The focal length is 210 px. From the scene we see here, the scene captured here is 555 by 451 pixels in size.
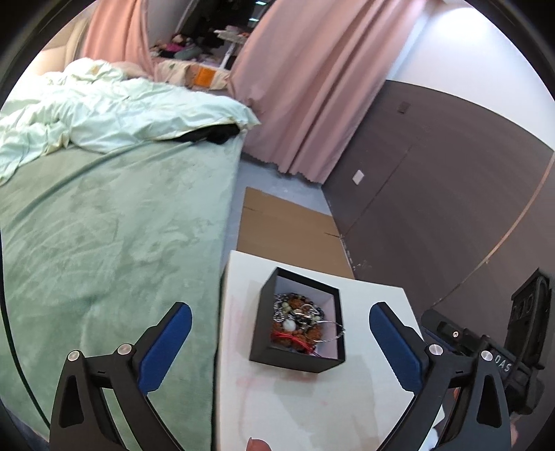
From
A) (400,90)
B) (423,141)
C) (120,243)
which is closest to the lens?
(120,243)

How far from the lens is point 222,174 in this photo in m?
0.505

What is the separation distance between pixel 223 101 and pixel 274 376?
31.53 inches

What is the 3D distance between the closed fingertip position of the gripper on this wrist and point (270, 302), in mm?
113

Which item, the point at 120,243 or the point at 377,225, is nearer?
the point at 120,243

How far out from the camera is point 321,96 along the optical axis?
1.188m

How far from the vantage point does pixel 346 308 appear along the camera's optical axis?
1.157 feet

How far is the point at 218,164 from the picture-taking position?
0.532 metres

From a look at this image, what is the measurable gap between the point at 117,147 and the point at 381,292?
709mm

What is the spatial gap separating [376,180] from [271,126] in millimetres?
815

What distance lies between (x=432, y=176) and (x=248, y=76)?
1204mm

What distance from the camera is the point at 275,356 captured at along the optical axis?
20.5cm

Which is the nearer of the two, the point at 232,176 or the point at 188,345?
the point at 188,345

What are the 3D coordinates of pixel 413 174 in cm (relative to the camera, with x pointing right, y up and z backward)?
(67.5, 33.6, -88.7)

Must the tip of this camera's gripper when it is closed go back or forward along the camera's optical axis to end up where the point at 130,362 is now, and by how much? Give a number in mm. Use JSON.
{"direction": "back", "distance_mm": 75}

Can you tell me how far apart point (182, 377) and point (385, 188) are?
1213mm

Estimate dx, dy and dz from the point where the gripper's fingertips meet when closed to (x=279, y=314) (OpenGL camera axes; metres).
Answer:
(0.001, -0.058, -0.132)

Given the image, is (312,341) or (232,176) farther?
(232,176)

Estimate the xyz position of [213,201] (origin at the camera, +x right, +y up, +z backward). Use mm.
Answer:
(-133, 80, -413)

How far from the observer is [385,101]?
115.3 centimetres

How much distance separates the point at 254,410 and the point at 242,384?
34mm

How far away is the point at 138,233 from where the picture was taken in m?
0.273

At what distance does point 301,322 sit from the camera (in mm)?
258

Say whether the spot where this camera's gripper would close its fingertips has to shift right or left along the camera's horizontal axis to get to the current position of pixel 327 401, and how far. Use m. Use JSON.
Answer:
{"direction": "right", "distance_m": 0.063}

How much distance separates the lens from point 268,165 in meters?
1.722

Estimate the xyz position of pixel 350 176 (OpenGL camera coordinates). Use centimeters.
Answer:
(51.0, 46.6, -142.9)

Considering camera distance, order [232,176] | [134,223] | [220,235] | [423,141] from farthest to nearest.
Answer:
[423,141]
[232,176]
[220,235]
[134,223]
